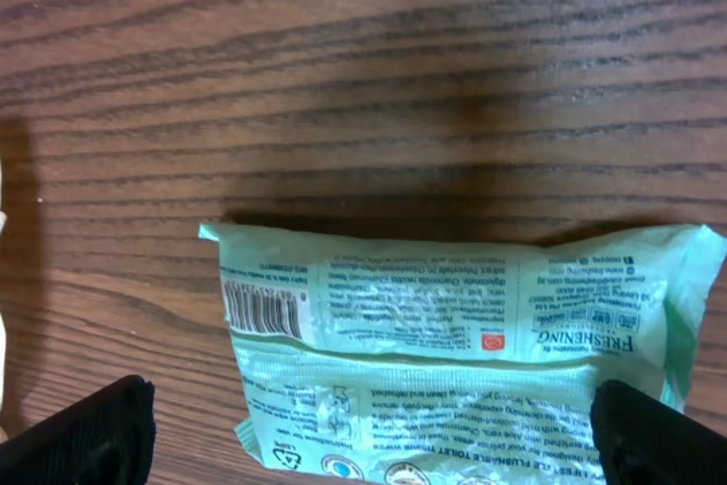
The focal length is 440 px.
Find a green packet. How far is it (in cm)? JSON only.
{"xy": [428, 350], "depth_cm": 10.7}
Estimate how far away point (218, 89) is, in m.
0.12
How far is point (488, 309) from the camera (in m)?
0.10
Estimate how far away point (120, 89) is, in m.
0.13
